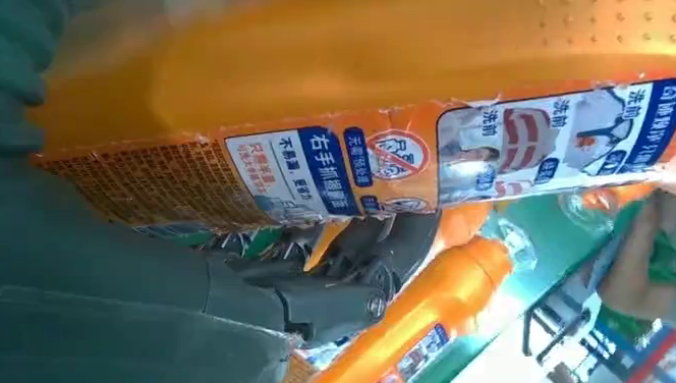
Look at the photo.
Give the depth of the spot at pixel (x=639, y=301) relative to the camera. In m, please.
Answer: 0.853 meters
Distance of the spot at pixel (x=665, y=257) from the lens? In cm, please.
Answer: 80.5 centimeters
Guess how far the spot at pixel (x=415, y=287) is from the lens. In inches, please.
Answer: 13.8 inches
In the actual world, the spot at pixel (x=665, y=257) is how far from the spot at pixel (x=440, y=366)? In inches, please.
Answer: 20.9 inches
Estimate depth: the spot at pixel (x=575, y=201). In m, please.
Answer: 0.461 meters
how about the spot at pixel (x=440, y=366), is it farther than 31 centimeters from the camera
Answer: yes
